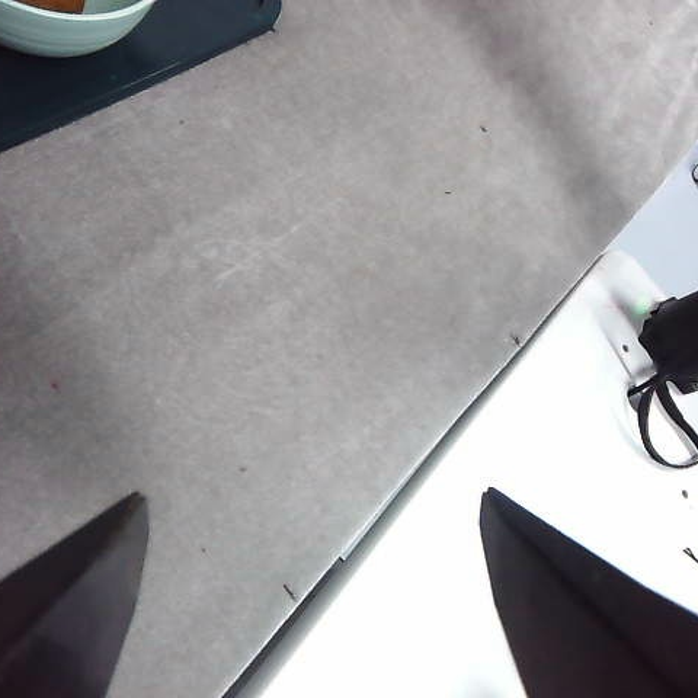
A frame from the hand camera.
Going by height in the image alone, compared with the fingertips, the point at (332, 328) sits higher.
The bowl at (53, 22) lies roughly 25 cm from the fingertips.
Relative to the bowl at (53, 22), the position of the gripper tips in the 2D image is lower.
